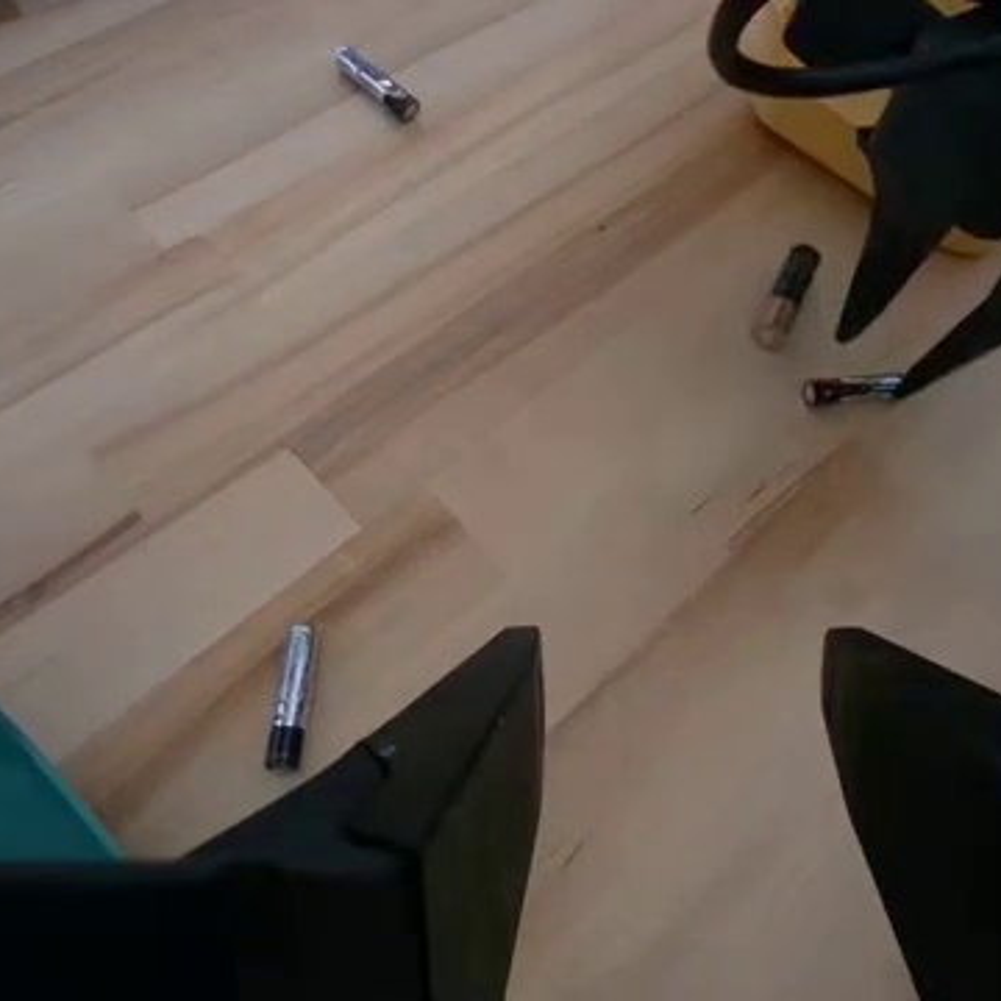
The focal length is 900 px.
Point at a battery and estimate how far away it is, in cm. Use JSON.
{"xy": [287, 693], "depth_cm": 27.0}
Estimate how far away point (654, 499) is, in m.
0.327
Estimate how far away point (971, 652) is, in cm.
32.1
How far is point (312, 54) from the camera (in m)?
0.393
